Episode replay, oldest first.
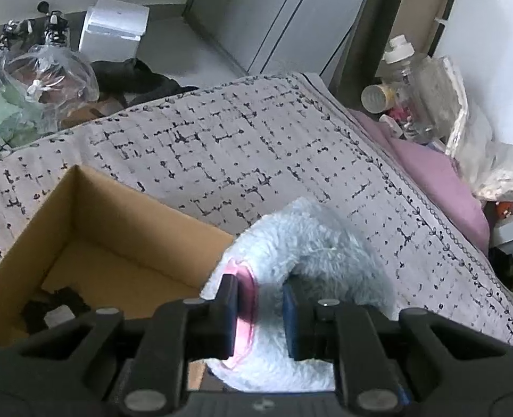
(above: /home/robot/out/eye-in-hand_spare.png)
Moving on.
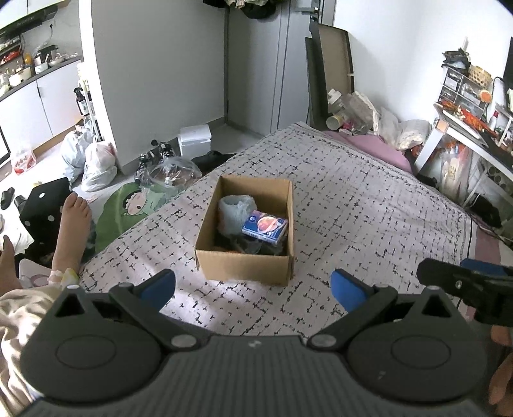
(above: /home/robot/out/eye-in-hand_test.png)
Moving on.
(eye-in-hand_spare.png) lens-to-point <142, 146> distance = 438 millimetres
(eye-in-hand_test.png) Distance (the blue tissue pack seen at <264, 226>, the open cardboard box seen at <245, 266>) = 86 millimetres
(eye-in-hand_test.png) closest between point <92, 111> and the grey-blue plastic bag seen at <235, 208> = The grey-blue plastic bag seen at <235, 208>
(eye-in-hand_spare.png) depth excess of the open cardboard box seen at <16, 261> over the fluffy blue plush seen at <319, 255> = 87 millimetres
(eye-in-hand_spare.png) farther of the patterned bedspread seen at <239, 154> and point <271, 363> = The patterned bedspread seen at <239, 154>
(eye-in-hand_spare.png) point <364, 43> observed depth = 700 millimetres
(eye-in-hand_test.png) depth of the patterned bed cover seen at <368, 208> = 551 millimetres
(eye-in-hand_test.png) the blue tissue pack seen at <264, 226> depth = 415 millimetres
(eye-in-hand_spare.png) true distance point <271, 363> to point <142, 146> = 349 millimetres
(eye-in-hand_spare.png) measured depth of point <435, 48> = 931 millimetres
